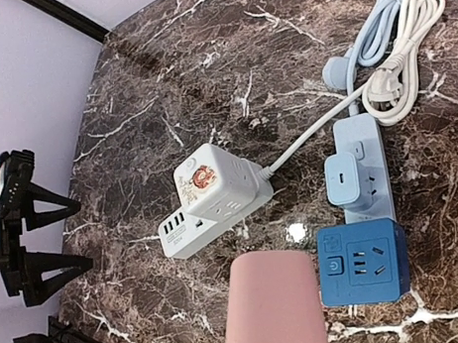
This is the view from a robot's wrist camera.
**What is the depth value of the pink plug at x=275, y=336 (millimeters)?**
The camera is 79 millimeters from the pink plug at x=275, y=336.

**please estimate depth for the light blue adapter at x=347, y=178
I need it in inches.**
10.5 inches.

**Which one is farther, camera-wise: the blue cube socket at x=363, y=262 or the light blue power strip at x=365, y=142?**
The light blue power strip, it's more distant.

